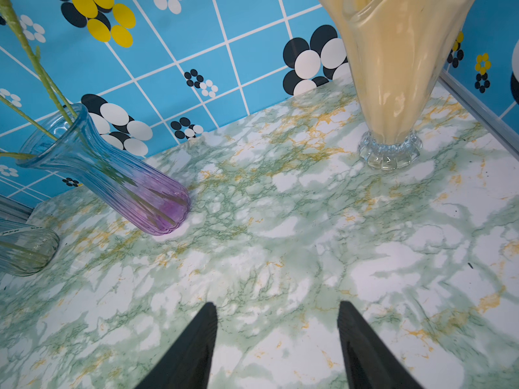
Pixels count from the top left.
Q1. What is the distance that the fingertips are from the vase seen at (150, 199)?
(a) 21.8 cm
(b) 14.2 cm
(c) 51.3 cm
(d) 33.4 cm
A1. d

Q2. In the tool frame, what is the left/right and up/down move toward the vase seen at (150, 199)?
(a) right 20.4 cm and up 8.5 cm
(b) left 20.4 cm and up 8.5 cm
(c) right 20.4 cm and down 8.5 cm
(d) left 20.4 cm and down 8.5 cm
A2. d

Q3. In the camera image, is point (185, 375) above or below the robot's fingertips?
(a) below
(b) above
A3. a

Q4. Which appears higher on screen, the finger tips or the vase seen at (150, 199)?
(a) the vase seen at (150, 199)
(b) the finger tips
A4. a

